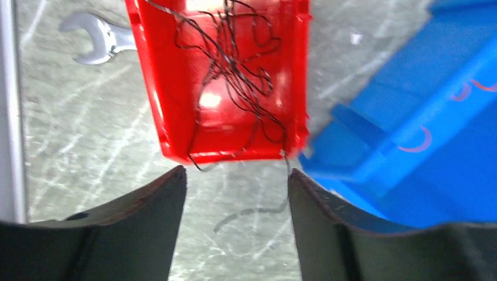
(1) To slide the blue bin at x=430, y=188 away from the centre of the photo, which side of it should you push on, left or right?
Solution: Left
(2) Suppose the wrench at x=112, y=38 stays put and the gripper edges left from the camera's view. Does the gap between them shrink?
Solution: Yes
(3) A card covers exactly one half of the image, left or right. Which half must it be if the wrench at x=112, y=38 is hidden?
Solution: Left
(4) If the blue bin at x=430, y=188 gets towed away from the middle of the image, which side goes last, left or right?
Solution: Left
